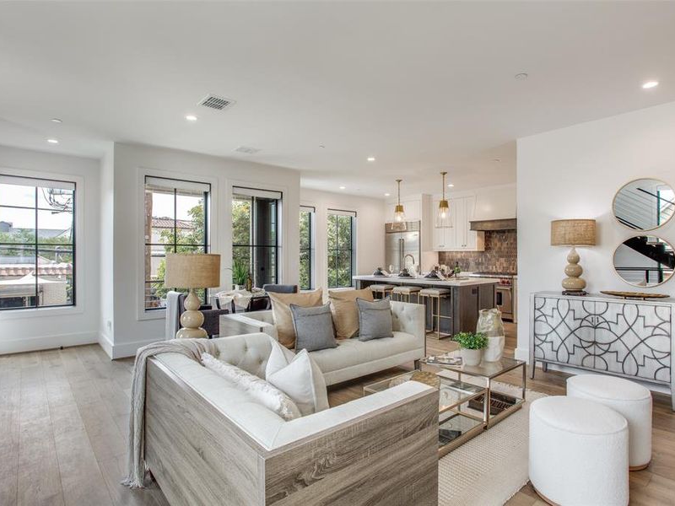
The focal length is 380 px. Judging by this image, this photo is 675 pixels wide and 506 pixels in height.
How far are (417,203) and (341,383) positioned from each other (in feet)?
19.0

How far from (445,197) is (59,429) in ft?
25.3

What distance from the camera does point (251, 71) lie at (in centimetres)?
291

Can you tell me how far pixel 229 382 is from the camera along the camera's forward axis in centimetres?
165

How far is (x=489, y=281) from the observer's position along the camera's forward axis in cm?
638

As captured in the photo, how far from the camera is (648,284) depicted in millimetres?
3567

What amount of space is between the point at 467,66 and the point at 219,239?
4.09 m

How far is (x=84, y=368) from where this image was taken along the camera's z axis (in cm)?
445

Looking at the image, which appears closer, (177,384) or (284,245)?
(177,384)

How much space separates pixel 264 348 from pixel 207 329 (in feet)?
7.30

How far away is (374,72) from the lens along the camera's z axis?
291 cm

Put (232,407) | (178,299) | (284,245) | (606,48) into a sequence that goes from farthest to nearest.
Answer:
(284,245), (178,299), (606,48), (232,407)

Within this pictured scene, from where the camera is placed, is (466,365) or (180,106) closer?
(466,365)

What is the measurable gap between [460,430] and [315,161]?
4236 mm

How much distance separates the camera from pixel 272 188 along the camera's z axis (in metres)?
6.20

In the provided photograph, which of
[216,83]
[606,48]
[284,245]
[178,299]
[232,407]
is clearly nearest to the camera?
[232,407]

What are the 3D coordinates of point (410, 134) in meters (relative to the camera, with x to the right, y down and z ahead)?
(0.85, -1.37, 4.40)

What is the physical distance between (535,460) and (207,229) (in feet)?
16.0

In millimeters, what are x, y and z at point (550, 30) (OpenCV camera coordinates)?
(1317, -1373, 2321)

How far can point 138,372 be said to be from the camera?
2.09 m

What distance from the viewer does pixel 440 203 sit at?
6.22 meters

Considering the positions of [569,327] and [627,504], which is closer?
[627,504]

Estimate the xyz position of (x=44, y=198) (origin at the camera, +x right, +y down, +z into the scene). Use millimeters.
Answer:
(-4074, -758, 5430)
